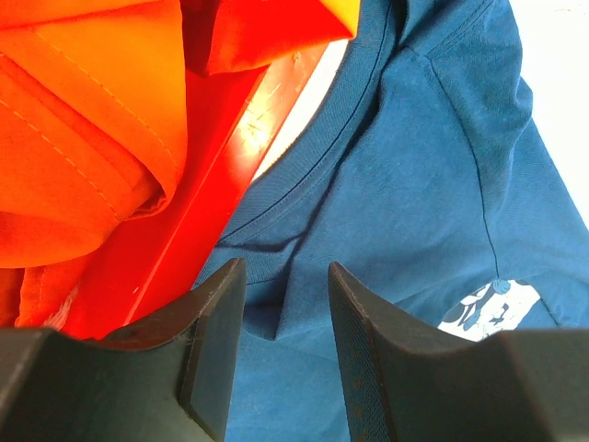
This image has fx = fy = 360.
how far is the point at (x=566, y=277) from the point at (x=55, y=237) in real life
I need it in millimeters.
468mm
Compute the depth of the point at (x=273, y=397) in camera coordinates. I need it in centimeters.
25cm
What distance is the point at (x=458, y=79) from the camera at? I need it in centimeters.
20cm
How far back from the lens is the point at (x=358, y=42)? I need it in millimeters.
176mm
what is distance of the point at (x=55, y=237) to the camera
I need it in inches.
3in
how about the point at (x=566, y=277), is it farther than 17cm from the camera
yes
